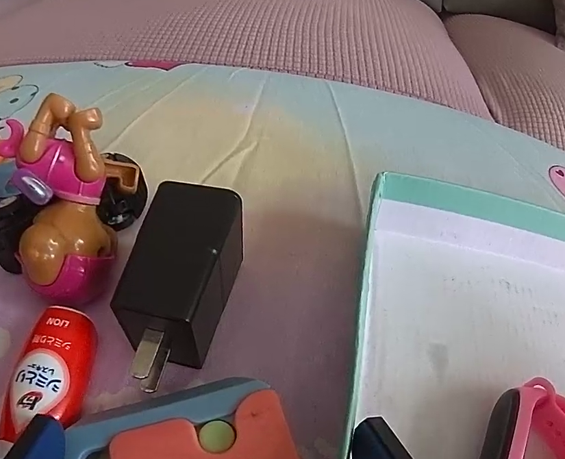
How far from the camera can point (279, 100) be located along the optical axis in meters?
0.265

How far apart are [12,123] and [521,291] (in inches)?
8.63

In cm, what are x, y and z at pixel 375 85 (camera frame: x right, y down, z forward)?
(8.2, -12.3, 33.9)

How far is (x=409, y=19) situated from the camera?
501 mm

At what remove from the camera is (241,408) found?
4.33 inches

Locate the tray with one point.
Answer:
(364, 341)

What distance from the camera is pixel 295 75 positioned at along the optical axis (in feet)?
0.991

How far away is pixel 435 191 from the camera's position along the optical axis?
16.7 cm

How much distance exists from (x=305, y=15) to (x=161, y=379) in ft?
1.385

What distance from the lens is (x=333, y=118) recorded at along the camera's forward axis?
0.253 m

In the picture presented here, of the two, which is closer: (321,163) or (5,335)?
(5,335)

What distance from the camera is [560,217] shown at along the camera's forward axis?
16.2 centimetres

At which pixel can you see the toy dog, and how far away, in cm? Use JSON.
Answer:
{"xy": [67, 224], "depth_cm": 13.6}

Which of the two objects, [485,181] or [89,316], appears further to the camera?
[485,181]

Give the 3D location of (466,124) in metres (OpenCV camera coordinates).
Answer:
(0.131, -0.077, 0.272)

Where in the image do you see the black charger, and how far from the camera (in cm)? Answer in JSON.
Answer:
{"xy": [187, 273], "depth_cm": 12.1}

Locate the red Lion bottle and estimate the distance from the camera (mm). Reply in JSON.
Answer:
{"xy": [48, 373], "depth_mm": 114}

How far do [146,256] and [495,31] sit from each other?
69.8cm

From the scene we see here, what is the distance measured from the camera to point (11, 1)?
70.5 cm

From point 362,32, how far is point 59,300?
15.76 inches

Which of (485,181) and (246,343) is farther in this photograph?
(485,181)

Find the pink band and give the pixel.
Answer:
(531, 449)
